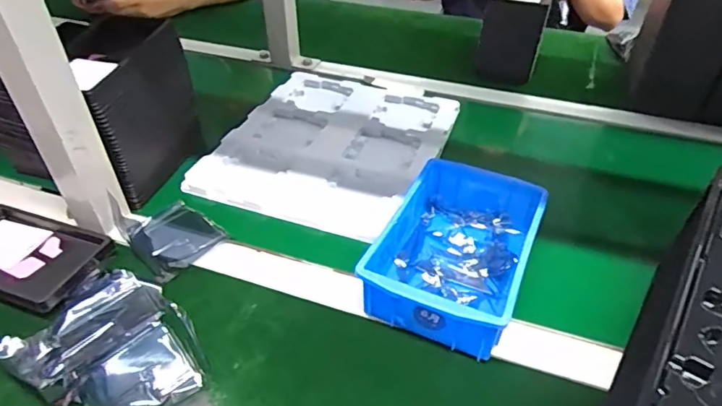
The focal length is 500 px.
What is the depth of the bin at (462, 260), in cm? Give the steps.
Endpoints: (484, 169), (417, 335)
True span ≈ 17.5 cm
Span in pixels = √((484 - 417)² + (335 - 169)²) = 179 px
Distance from the camera = focal length · true span / span in pixels = 500 · 17.5 / 179 = 48.9 cm
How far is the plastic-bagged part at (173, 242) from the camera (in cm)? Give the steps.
Endpoints: (154, 277), (221, 226)
True span ≈ 9.1 cm
Span in pixels = √((221 - 154)² + (277 - 226)²) = 84 px
Distance from the camera = focal length · true span / span in pixels = 500 · 9.1 / 84 = 54.2 cm
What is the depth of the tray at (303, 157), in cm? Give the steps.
Endpoints: (181, 189), (458, 103)
True span ≈ 39.3 cm
Span in pixels = √((458 - 181)² + (189 - 103)²) = 290 px
Distance from the camera = focal length · true span / span in pixels = 500 · 39.3 / 290 = 67.8 cm
